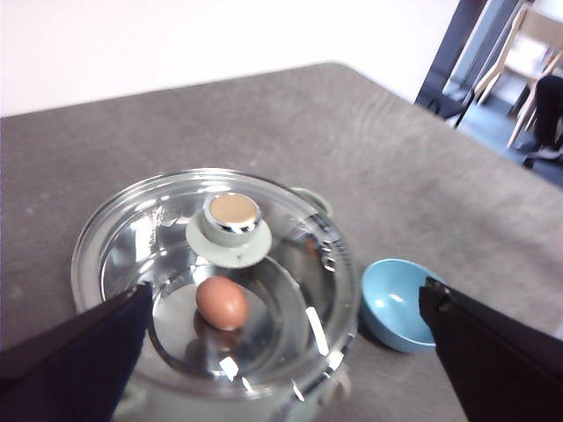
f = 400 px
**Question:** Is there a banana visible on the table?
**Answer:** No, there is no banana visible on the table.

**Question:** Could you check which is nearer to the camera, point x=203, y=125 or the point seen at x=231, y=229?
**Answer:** point seen at x=231, y=229

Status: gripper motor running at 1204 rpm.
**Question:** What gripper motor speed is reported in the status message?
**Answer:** 1204 rpm.

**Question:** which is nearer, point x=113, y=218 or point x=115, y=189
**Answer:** point x=113, y=218

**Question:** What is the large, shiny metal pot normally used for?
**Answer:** Cooking food.

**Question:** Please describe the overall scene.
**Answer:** A shiny metal pot stands on a dark table, with a brown egg and a pale green, knob-like piece with a wooden top visible within its rim. A small blue container lies on its side to the right of the pot. Dark gripper parts appear at the lower edges, and part of a chair is visible in the background.

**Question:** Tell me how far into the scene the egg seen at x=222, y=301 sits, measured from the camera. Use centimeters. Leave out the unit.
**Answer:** 38.7

